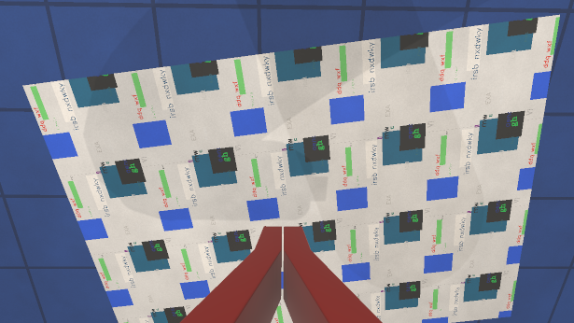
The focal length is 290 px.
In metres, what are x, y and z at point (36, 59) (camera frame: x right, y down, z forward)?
(-0.137, -0.056, 0.157)

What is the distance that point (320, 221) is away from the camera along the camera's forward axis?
0.192 m

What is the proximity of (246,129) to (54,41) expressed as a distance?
0.369ft

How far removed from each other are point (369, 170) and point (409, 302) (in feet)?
0.371

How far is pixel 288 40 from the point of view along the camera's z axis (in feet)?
0.513

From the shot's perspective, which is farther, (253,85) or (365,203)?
(365,203)

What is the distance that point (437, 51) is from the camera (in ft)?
0.522

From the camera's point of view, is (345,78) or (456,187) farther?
(456,187)

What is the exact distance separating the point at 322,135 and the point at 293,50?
2.01 inches

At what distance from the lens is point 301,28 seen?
15.4 centimetres

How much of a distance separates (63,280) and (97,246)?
41mm

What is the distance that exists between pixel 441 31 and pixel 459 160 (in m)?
0.077

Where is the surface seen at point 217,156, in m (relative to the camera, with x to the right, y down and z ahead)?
(-0.042, -0.003, 0.177)

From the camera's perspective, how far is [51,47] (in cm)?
15.5

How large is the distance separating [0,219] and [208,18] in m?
0.189

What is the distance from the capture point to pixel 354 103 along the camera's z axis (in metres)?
0.168

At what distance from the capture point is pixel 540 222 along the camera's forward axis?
19.6cm

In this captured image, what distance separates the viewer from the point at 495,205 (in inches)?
7.51

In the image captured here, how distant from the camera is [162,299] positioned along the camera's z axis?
0.211 m

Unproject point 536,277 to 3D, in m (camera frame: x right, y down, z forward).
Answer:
(0.181, 0.084, 0.210)
